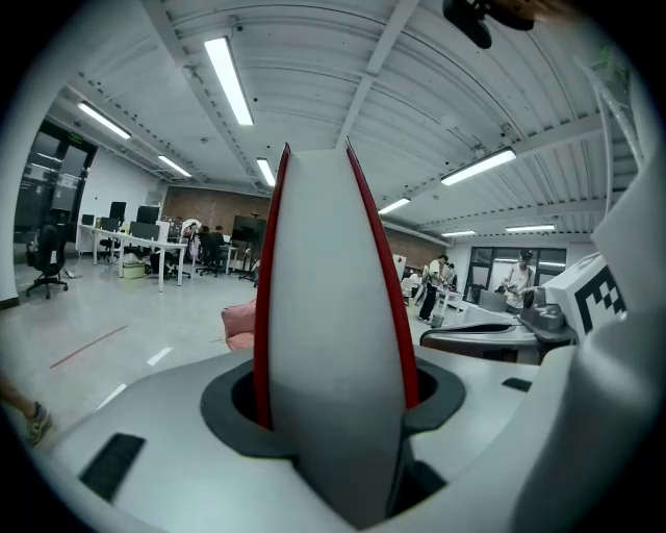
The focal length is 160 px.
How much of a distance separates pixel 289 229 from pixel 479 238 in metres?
7.32

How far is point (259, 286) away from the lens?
6.9 centimetres

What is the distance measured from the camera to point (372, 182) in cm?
334.3

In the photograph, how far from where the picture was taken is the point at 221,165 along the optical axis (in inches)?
122.70

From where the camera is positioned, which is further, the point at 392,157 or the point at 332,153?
the point at 392,157

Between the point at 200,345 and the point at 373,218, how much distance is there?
5.880ft

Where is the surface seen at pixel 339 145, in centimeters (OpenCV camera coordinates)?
(7.9, -189.4, 208.7)

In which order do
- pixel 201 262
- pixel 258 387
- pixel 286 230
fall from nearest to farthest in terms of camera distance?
pixel 258 387
pixel 286 230
pixel 201 262

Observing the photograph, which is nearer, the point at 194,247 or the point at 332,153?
the point at 332,153

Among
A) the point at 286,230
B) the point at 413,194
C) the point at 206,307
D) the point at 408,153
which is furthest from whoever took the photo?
the point at 413,194

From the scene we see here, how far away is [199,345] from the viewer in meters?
1.10

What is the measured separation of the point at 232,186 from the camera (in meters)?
4.19

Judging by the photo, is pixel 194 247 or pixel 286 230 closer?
pixel 286 230

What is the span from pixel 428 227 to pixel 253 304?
5.66 meters

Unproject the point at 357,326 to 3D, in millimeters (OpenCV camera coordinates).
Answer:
(9, 24, 60)

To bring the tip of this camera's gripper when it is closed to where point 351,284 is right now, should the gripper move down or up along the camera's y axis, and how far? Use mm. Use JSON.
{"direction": "up", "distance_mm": 45}

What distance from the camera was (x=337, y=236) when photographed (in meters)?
0.08

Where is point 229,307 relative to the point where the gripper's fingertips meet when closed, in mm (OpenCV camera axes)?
(-623, 188, 693)

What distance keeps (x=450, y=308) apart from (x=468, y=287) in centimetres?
205.1

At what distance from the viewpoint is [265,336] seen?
0.198 feet

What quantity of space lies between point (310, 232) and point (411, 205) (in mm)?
4788

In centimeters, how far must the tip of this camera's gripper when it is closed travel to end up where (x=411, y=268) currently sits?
573.8

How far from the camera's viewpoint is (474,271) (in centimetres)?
491.0

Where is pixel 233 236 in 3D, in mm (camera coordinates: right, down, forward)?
(-2883, -849, 3990)

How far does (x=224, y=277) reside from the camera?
348.5cm

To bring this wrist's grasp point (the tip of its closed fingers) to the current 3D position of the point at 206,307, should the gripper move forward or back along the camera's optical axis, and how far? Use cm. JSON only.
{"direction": "forward", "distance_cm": 169.9}

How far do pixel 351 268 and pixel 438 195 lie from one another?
4.18 m
